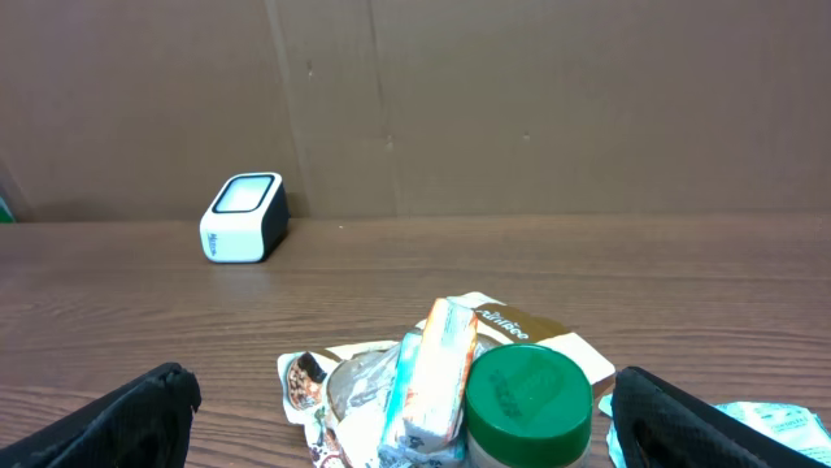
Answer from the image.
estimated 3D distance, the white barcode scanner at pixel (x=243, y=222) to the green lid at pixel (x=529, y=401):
44.5 cm
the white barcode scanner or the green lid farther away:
the white barcode scanner
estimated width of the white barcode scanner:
11.4 cm
